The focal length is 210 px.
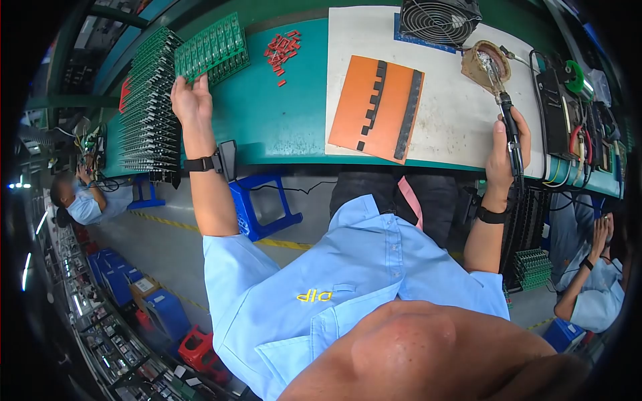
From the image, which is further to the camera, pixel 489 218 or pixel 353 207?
pixel 353 207

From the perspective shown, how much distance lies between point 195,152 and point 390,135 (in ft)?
1.09

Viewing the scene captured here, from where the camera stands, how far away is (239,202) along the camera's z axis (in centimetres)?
76.8

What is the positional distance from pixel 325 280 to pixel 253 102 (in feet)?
1.16

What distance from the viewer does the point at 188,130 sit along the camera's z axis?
11.18 inches

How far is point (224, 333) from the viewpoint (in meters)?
0.19

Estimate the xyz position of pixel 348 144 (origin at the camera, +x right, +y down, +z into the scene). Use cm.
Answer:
(3.6, -8.8, 33.1)

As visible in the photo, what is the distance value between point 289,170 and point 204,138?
0.84m

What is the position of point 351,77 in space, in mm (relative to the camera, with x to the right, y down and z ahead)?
(43, -209, 310)

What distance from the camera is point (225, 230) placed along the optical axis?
1.169ft

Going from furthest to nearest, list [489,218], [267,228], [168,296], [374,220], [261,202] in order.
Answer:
[168,296]
[261,202]
[267,228]
[374,220]
[489,218]

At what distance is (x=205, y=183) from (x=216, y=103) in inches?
7.90

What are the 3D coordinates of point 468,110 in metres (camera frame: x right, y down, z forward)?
(0.245, -0.151, 0.271)

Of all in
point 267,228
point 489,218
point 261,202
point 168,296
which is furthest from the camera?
point 168,296

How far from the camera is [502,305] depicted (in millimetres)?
215

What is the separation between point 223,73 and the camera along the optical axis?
0.35 metres

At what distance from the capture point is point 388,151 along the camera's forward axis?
317 mm

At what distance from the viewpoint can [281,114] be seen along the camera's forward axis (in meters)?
0.35

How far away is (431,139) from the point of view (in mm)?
301

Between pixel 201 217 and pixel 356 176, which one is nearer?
pixel 201 217

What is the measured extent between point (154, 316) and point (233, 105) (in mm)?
2358

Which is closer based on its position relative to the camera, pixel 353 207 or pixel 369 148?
pixel 369 148

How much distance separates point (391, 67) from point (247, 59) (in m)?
0.29
